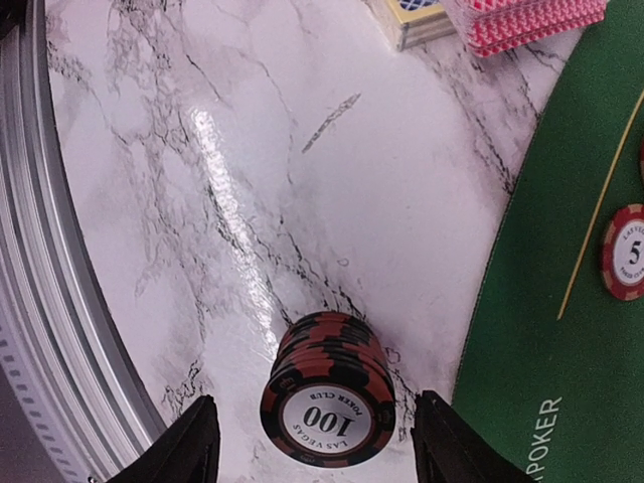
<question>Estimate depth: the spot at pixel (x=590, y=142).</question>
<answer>100 mm.</answer>
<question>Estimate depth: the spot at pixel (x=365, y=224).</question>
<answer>118 mm.</answer>
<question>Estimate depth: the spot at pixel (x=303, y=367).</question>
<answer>88 mm.</answer>
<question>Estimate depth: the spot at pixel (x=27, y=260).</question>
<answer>146 mm.</answer>
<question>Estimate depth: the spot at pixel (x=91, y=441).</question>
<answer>159 mm.</answer>
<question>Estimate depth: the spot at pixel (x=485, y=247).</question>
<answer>113 mm.</answer>
